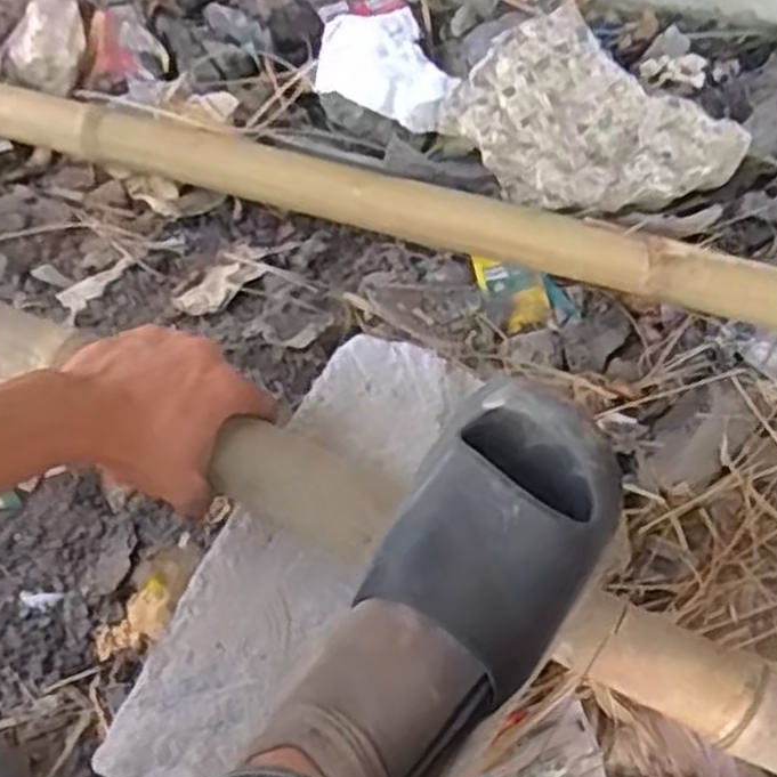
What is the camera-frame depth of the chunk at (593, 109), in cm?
80.1
